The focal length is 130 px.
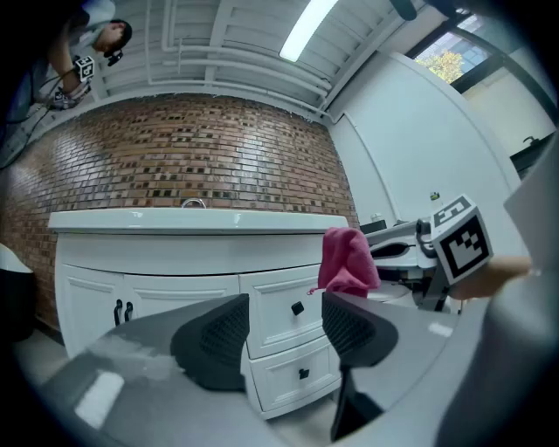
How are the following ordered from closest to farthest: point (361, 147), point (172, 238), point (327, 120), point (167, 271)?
1. point (167, 271)
2. point (172, 238)
3. point (361, 147)
4. point (327, 120)

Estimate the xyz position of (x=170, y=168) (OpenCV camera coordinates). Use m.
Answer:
(-0.786, -0.402, 0.724)

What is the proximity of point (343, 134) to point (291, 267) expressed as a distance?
5.731ft

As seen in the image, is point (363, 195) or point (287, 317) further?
point (363, 195)

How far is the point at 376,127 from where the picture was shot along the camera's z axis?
0.99 metres

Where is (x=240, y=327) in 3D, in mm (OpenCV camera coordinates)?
(-29, 71, 75)

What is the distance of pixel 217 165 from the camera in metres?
0.86

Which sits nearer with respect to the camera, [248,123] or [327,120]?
[248,123]

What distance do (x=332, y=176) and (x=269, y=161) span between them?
676 millimetres

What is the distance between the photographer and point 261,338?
0.863 feet

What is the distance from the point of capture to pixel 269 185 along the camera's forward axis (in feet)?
3.19

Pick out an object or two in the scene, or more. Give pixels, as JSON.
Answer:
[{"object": "cloth", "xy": [347, 259]}]

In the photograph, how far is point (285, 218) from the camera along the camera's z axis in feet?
1.11

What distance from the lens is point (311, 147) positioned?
1301 mm

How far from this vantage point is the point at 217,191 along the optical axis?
0.81 metres

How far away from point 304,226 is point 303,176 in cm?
89.6

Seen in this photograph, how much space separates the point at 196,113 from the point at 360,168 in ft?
5.66

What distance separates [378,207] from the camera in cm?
103.9
